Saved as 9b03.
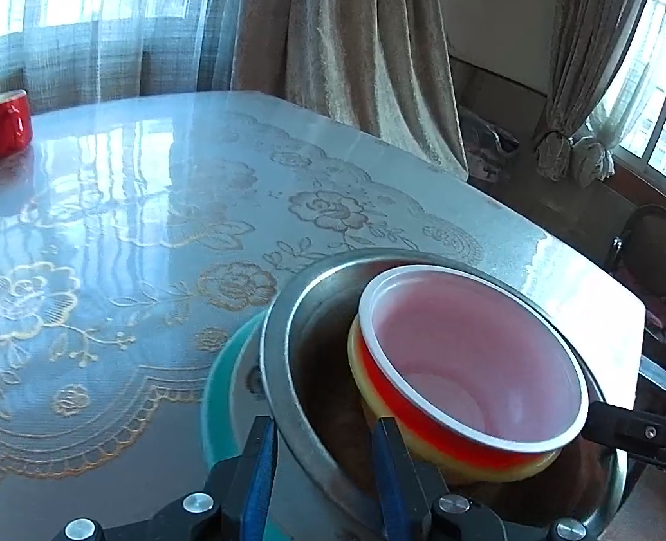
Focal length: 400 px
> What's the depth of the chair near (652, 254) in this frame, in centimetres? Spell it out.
one hundred forty-six centimetres
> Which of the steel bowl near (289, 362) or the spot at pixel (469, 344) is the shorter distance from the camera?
the steel bowl near (289, 362)
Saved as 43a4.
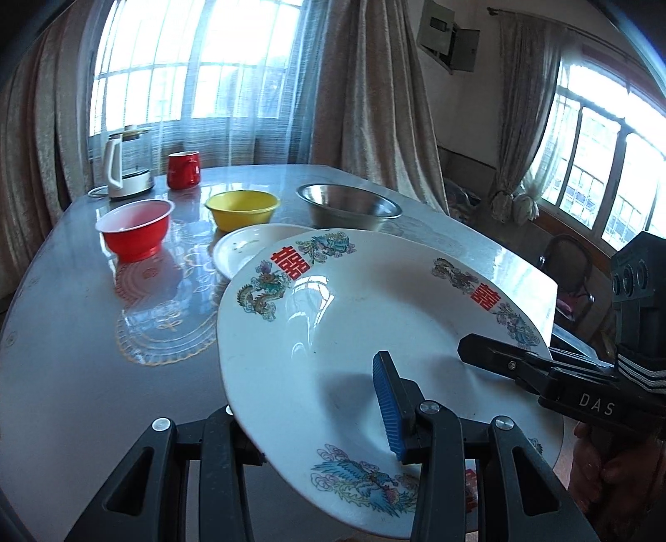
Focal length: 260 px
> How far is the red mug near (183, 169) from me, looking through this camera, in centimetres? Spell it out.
forty-nine centimetres
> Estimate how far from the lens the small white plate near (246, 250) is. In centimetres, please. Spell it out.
thirty centimetres
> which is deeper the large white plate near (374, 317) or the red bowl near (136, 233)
the red bowl
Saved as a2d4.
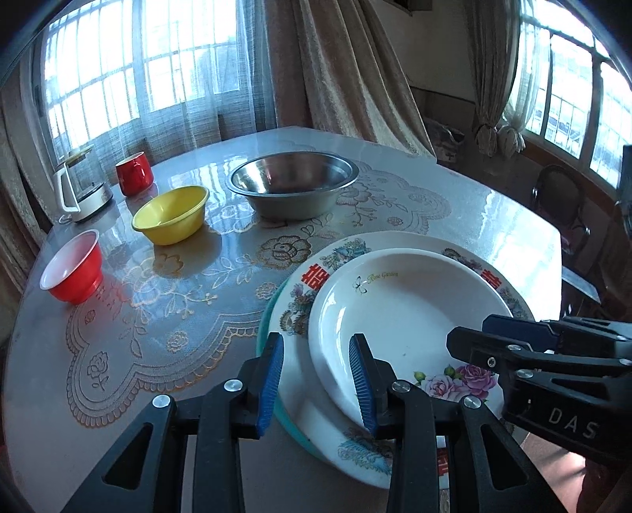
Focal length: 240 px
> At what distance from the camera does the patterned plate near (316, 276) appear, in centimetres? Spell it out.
eighteen centimetres
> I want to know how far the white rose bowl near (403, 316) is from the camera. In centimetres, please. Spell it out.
seventeen centimetres
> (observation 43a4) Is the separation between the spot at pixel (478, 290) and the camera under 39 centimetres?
yes
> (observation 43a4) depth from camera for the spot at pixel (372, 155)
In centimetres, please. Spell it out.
one hundred ten centimetres
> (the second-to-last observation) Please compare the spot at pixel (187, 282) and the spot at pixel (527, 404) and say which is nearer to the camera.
the spot at pixel (527, 404)
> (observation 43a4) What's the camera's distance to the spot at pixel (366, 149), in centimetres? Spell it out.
one hundred seven centimetres
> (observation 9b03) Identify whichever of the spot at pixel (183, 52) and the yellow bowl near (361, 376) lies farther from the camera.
the spot at pixel (183, 52)
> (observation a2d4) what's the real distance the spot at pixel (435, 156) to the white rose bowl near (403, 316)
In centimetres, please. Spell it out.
one hundred sixty-six centimetres
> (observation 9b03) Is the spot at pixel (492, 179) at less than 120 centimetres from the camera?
no
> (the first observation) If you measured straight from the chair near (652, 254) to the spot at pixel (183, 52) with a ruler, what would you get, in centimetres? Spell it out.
two hundred ten centimetres
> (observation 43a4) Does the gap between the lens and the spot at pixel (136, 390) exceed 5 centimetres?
yes
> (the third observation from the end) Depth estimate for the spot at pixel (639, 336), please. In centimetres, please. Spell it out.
thirty-eight centimetres
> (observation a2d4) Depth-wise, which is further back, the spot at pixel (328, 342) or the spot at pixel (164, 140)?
the spot at pixel (164, 140)
